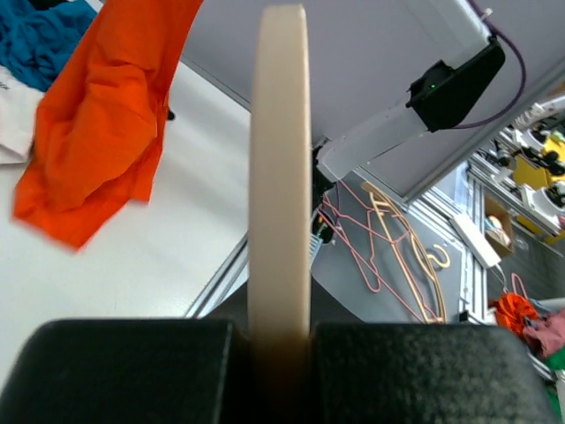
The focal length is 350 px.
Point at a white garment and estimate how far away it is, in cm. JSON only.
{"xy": [20, 99], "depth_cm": 51.0}
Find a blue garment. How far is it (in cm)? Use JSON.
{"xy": [40, 40], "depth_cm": 55.9}
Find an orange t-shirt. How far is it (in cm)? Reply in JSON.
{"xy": [101, 118], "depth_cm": 49.0}
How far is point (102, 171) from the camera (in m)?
0.51
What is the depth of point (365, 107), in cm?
86.2
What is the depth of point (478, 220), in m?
1.13
